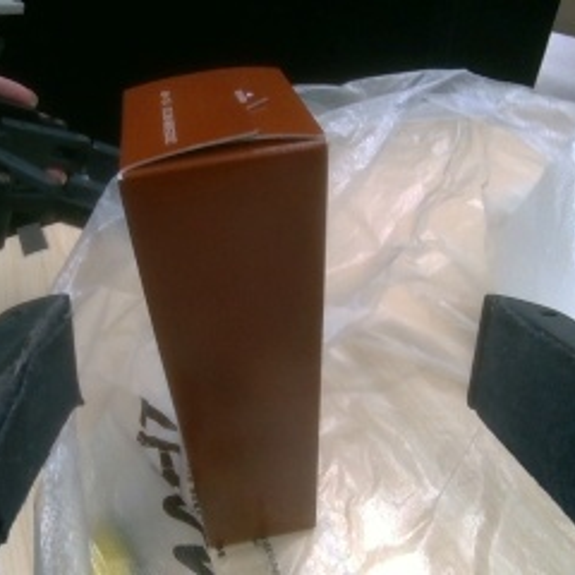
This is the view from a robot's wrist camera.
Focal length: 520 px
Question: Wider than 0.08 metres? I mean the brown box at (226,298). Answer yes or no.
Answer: No

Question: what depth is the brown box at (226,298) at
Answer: Roughly 13.8 centimetres.

